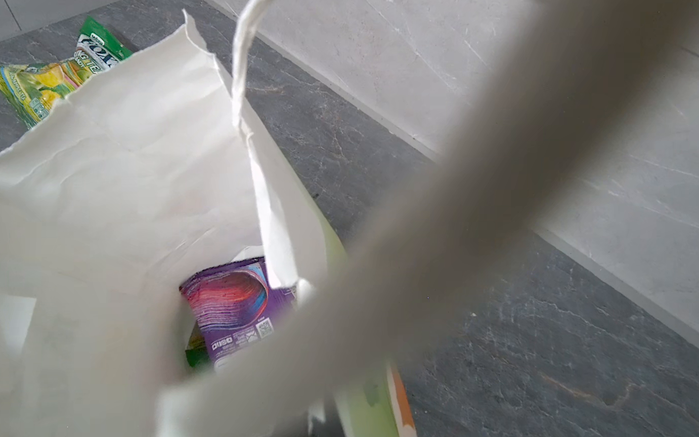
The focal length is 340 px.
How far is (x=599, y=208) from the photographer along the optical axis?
0.461 meters

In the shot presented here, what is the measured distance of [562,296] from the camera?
1.463 feet

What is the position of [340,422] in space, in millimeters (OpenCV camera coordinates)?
(-3, 42, 76)

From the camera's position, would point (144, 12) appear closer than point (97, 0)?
Yes

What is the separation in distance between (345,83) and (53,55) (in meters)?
0.445

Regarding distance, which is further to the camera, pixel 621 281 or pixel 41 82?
pixel 621 281

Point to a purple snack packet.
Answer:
(235, 313)

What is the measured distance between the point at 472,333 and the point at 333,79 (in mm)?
408

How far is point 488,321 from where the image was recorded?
0.404 metres

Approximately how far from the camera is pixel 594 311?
0.445m

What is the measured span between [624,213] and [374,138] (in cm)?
31.7

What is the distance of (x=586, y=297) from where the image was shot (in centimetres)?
45.5

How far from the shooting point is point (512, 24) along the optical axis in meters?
0.392

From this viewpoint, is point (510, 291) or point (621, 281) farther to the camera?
point (621, 281)

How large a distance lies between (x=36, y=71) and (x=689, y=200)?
0.775m

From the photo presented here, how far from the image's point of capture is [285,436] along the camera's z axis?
0.072 meters

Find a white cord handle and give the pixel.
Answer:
[530,150]

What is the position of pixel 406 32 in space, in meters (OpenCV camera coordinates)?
(0.074, -0.236, 0.460)

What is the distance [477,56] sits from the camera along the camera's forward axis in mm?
430
